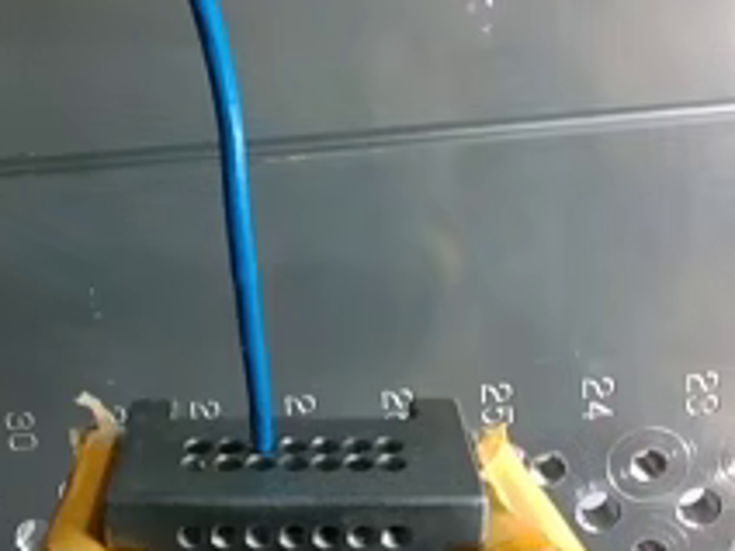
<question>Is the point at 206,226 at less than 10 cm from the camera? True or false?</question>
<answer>False</answer>
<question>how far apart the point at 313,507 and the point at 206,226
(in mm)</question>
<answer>Looks like 109 mm.</answer>
